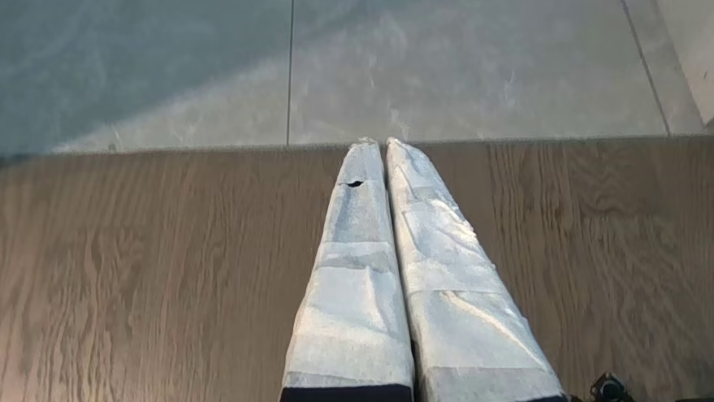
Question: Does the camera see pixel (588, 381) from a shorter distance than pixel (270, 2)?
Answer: yes

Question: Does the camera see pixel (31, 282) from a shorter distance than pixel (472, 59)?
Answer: yes

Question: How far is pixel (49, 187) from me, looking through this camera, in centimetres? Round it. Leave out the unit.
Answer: 79

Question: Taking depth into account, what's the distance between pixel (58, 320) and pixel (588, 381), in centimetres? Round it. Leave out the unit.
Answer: 71

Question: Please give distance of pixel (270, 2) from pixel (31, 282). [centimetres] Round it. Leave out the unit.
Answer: 62

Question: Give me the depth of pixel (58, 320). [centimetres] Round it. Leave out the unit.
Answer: 71

